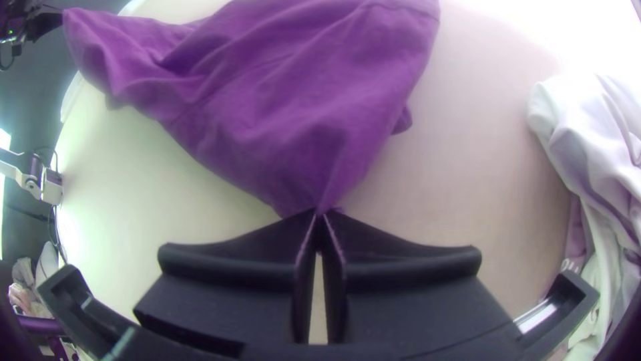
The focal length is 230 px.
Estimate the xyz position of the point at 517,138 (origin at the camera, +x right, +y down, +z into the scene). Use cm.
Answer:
(16.7, -1.2, 14.1)

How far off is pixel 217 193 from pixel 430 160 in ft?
0.551

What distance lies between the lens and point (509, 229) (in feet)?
0.399

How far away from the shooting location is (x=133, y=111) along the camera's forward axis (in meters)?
0.242

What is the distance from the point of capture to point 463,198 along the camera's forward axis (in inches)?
5.45

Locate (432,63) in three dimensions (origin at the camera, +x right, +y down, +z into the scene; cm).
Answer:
(10.0, -8.1, 17.9)

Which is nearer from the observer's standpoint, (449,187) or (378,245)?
(378,245)

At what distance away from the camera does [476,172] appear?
0.142 metres

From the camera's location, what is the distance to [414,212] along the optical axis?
0.143 meters

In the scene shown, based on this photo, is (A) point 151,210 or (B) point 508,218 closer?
(B) point 508,218

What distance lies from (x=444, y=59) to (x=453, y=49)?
21 millimetres

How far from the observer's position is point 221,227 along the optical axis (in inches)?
6.45

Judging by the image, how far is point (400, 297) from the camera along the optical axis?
36 mm

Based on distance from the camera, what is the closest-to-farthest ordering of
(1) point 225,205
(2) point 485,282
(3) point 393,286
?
(3) point 393,286 < (2) point 485,282 < (1) point 225,205

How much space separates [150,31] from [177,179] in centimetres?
19.5

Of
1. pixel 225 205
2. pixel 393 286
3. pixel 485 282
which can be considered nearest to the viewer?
pixel 393 286

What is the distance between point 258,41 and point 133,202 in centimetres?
21.9

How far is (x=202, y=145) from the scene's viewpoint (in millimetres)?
154

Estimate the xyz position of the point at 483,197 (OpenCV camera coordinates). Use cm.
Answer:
(11.8, 3.2, 13.5)

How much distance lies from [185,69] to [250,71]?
7.0 cm

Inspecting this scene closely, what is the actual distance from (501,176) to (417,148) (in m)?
0.075

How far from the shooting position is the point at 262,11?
162 mm

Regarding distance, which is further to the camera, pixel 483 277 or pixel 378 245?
pixel 483 277
